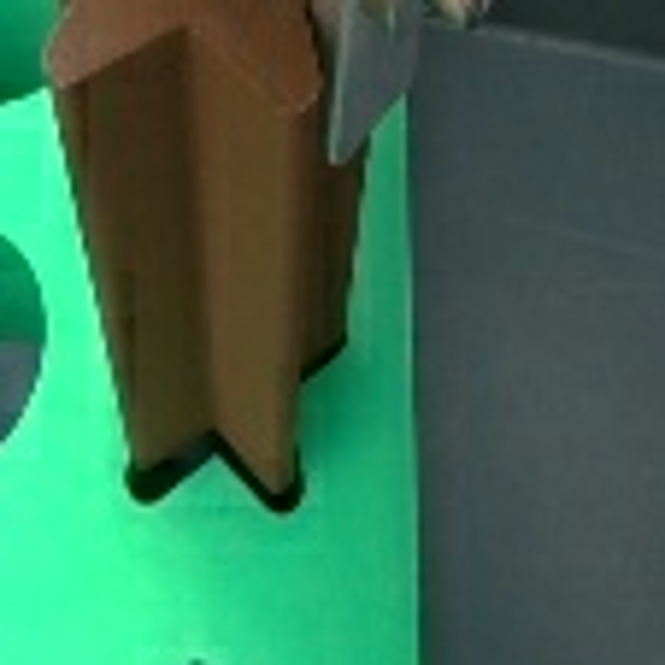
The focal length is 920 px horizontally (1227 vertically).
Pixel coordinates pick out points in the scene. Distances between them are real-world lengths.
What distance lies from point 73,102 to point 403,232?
0.121 m

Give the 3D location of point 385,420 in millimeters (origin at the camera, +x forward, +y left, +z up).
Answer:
(209, -11, -14)

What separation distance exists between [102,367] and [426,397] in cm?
9.6

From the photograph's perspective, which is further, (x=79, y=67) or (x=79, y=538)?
(x=79, y=538)

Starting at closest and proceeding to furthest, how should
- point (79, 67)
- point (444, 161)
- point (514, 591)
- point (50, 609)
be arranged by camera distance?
1. point (79, 67)
2. point (50, 609)
3. point (514, 591)
4. point (444, 161)

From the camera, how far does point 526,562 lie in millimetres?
251

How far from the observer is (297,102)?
0.373 feet

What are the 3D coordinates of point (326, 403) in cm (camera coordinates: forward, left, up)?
(21.0, 0.2, -1.1)

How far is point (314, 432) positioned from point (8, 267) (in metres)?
0.089

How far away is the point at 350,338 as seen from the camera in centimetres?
21.5

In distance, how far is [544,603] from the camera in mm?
248

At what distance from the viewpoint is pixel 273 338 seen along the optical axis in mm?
155

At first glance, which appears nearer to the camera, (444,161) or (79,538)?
(79,538)

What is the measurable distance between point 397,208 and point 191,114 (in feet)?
0.346

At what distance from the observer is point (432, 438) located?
26.2 centimetres

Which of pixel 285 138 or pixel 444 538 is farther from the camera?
pixel 444 538

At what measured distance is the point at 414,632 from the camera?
194 mm

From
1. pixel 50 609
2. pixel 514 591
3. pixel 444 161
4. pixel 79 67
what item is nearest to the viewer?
pixel 79 67

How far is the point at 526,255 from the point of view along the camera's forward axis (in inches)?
11.09

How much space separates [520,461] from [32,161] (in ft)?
0.471

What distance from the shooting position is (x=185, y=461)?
0.207 metres

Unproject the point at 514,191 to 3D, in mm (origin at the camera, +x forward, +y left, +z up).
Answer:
(289, -55, 33)

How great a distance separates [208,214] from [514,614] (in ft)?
0.458
